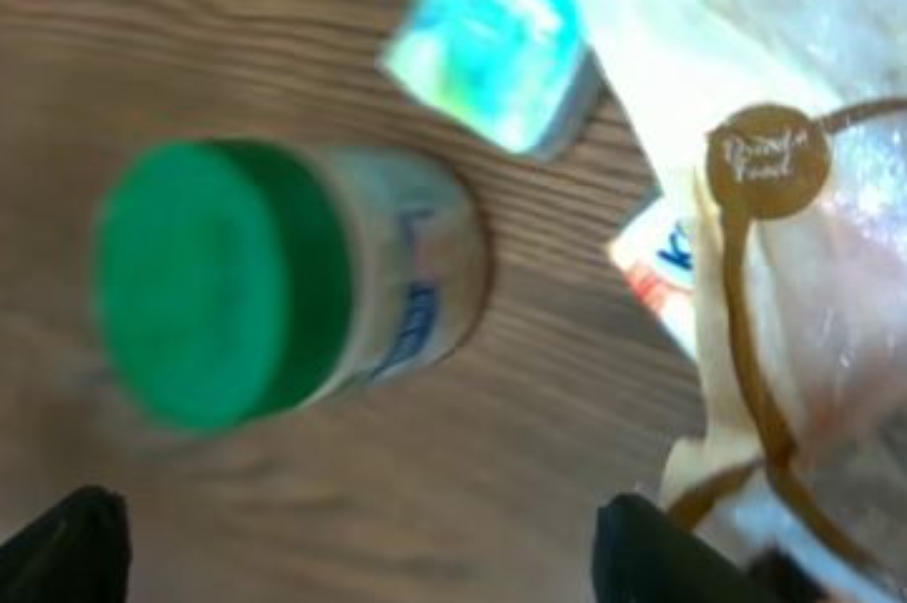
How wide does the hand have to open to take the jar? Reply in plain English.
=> Around 0.057 metres, I'd say.
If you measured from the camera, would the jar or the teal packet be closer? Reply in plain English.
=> The jar.
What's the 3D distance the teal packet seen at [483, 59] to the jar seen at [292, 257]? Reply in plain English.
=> Close to 0.070 metres.
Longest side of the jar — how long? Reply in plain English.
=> Best guess, 0.099 metres.
